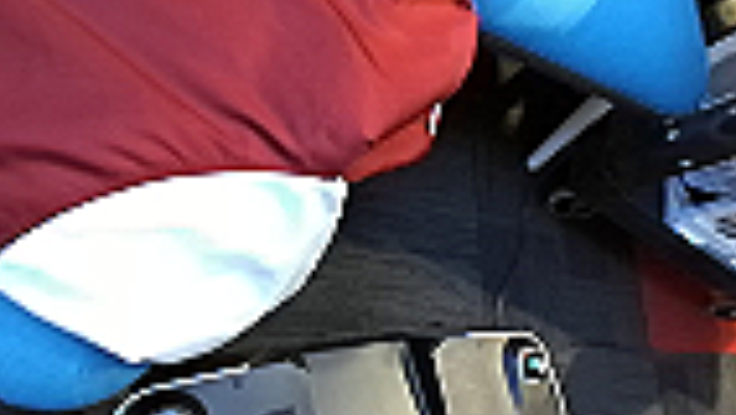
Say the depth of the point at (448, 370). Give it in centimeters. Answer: ~68.0 centimetres.
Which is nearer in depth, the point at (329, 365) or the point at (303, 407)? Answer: The point at (303, 407).
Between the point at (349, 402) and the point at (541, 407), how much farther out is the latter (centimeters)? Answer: ~10.2 centimetres.
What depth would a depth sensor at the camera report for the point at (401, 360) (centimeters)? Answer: ~69.9 centimetres.
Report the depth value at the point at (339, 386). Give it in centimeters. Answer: ~63.2 centimetres.
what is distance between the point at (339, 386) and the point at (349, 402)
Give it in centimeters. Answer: ~2.5 centimetres.
